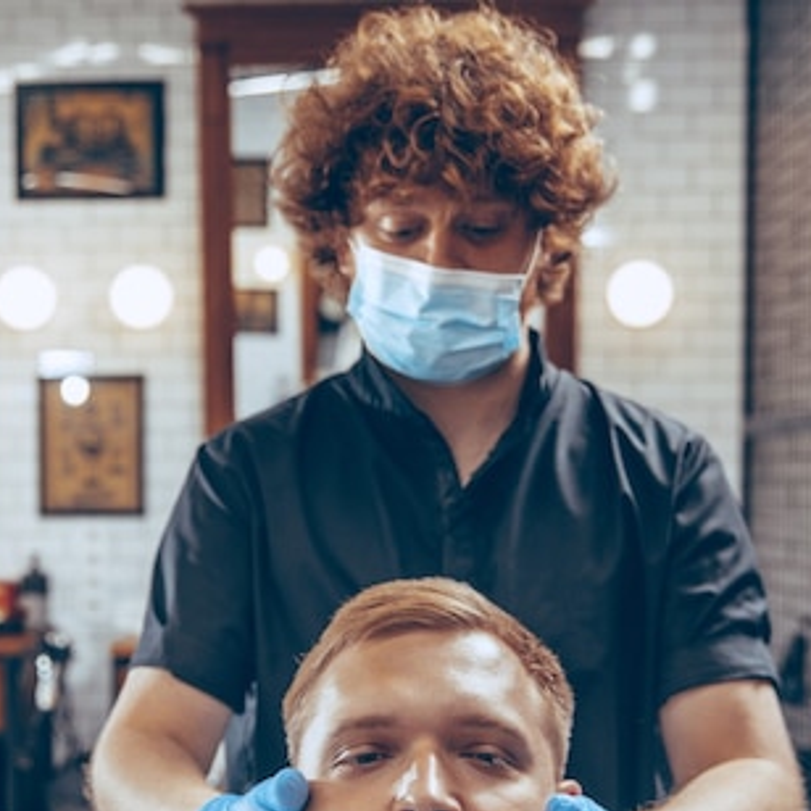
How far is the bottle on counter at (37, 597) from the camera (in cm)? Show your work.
Opposite edges: (35, 552), (37, 632)
Real span ≈ 23.8 cm
Span in pixels = sqrt((37 - 35)^2 + (632 - 552)^2) = 80 px
Focal length ≈ 1360 px
Distance = focal length * real span / span in pixels = 1360 * 23.8 / 80 = 404.6 cm
